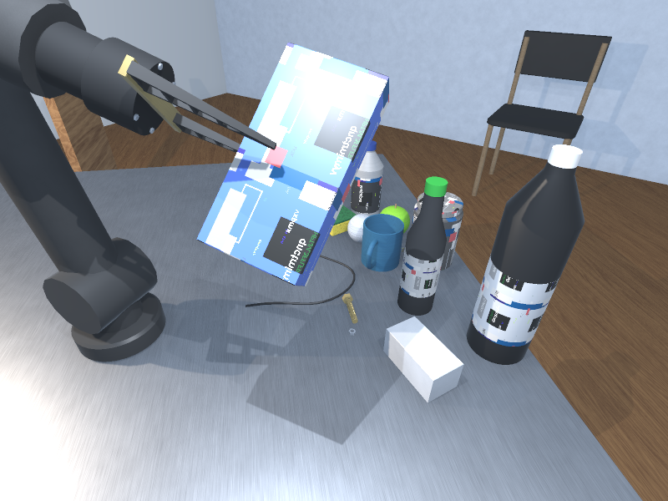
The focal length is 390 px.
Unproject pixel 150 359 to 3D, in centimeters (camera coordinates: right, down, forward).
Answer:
(-26.9, 16.0, 57.2)

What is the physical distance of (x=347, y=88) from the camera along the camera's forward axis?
0.309 meters

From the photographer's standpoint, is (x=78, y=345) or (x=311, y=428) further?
(x=78, y=345)

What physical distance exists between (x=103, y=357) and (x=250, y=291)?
0.242m

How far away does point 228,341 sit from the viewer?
603mm

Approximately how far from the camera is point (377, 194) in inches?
34.55

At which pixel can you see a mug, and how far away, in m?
(382, 242), 0.709 m

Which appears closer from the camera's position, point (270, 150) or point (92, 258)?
point (270, 150)

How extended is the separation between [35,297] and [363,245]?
58.6 centimetres

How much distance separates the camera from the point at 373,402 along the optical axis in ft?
1.706

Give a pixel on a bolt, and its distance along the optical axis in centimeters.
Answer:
(350, 307), 65.0 centimeters

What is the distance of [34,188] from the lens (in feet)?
1.480

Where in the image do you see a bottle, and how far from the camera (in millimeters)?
(367, 184), 855 millimeters

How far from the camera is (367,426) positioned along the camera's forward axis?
1.615ft

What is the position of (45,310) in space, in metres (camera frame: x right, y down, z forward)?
(-0.483, 0.100, 0.652)

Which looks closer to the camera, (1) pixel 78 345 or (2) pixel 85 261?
(2) pixel 85 261

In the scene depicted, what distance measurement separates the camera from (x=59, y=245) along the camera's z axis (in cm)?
48.5

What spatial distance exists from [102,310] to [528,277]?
546 millimetres

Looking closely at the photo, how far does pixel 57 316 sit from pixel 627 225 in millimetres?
2538

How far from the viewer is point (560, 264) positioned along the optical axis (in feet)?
1.542

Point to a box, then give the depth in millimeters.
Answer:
(305, 167), 307 millimeters
